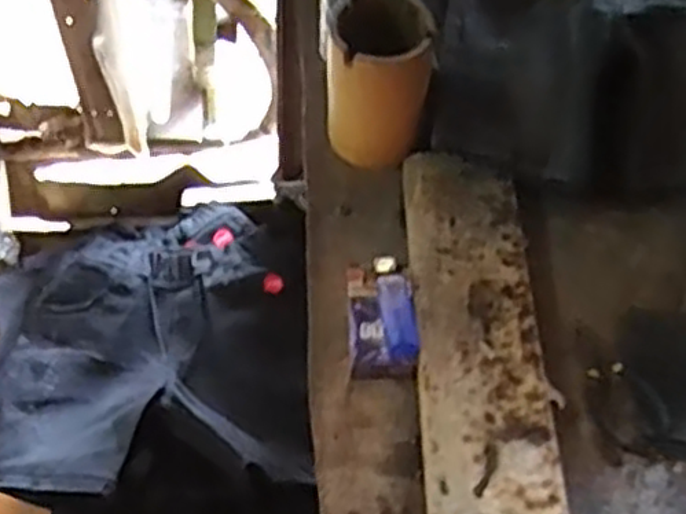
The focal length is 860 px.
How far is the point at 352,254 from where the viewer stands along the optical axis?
0.728 m

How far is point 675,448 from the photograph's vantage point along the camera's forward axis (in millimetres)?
644

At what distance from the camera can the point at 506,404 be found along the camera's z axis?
63.8 centimetres

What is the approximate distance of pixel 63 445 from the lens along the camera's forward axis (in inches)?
39.37

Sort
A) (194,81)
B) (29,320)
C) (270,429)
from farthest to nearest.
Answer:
(194,81), (29,320), (270,429)

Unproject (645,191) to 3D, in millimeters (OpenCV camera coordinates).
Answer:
(267, -58, 765)

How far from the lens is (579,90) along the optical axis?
735mm

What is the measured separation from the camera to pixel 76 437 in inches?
39.34

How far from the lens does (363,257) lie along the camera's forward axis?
2.387 feet

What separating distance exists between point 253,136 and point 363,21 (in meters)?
0.532

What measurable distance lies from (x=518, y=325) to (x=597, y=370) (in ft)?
0.232

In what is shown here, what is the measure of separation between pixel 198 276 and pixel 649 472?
2.002 feet

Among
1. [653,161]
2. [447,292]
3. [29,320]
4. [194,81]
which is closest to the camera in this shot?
[447,292]

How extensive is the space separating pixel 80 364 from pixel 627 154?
0.678 m

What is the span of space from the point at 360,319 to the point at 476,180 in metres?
0.171

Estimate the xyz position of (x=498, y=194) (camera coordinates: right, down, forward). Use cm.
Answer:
(13.4, -5.4, 74.9)

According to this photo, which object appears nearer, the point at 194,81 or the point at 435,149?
the point at 435,149

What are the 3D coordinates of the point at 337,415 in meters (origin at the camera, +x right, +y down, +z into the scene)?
(-0.004, 0.120, 0.655)

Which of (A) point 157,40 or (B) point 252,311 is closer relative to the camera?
(B) point 252,311

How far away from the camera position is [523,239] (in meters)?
0.720

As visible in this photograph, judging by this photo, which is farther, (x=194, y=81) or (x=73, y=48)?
(x=194, y=81)

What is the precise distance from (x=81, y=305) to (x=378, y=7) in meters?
0.572

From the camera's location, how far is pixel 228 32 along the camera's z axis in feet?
3.506
